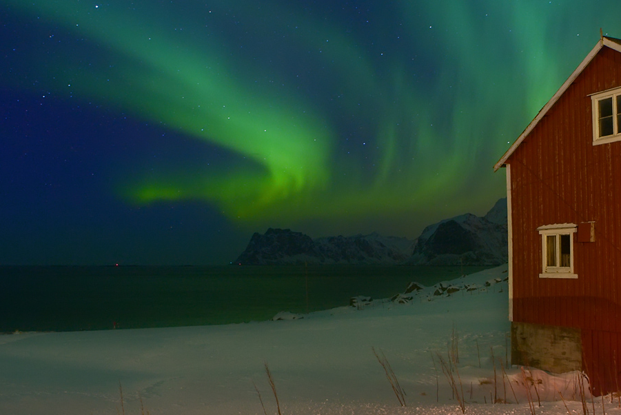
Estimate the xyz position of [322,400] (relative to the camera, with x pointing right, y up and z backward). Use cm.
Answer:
(28, -456, -1319)

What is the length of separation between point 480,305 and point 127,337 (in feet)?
60.4

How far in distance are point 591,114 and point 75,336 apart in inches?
917

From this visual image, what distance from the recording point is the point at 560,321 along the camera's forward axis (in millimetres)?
15342

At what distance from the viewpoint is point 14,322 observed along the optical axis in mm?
61881

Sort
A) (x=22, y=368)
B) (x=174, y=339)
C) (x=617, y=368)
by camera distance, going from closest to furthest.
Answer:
(x=617, y=368), (x=22, y=368), (x=174, y=339)

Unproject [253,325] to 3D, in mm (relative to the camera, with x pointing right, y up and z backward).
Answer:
(-3298, -6863, -32717)

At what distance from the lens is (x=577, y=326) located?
1487 centimetres

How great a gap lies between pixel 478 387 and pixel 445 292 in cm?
2944

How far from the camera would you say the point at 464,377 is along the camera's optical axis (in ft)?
51.5

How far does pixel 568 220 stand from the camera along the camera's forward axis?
1518cm

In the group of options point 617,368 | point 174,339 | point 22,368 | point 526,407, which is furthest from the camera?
point 174,339

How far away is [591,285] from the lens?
1460 cm

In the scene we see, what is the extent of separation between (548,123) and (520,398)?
24.8 feet

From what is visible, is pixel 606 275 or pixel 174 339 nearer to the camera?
pixel 606 275

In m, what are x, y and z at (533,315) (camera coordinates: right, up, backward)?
(6.46, -3.13, -16.18)

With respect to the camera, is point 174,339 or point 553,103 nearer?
point 553,103

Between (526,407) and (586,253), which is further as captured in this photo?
(586,253)

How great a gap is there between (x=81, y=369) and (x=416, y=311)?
19858mm

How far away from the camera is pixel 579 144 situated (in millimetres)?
14939

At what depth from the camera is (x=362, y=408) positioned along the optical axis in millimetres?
12069

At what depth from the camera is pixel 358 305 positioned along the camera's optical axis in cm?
4554

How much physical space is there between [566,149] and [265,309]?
212 ft
